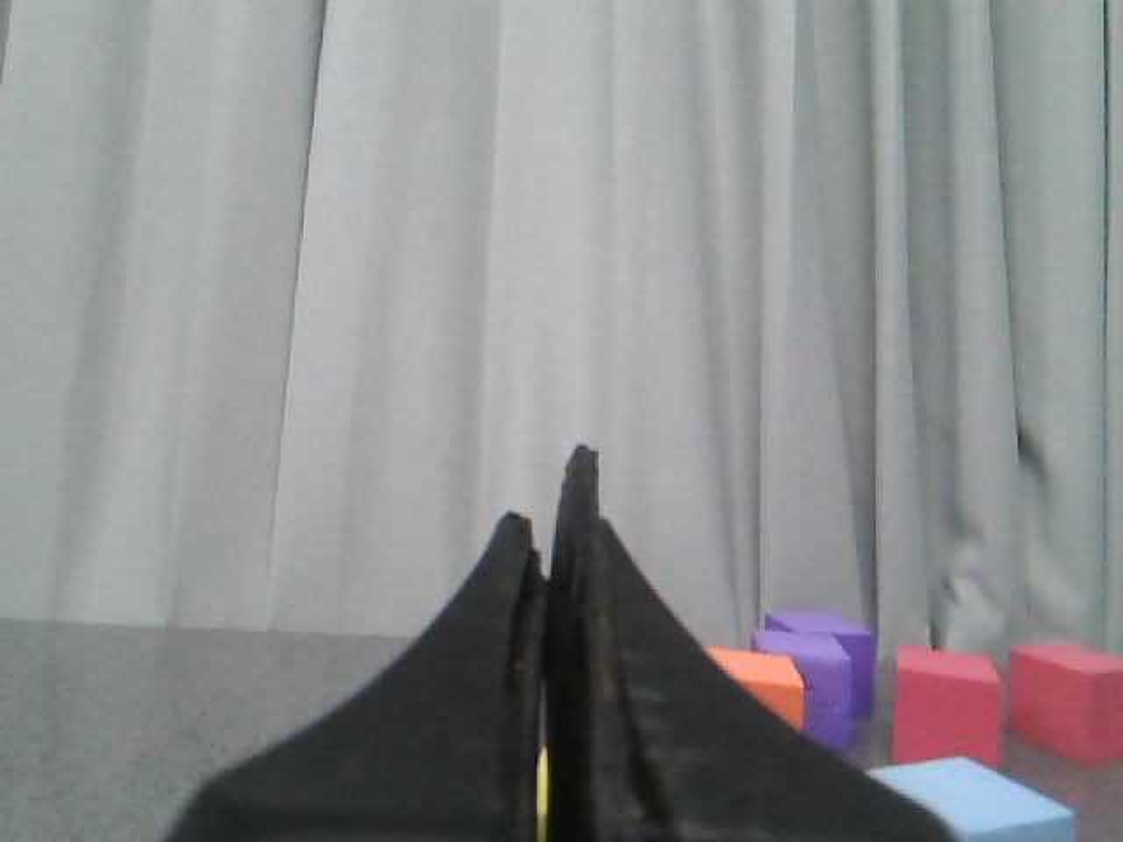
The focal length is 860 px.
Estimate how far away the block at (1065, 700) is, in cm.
59.7
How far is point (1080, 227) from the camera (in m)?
0.813
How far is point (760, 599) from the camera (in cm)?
79.2
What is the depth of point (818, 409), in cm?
78.4
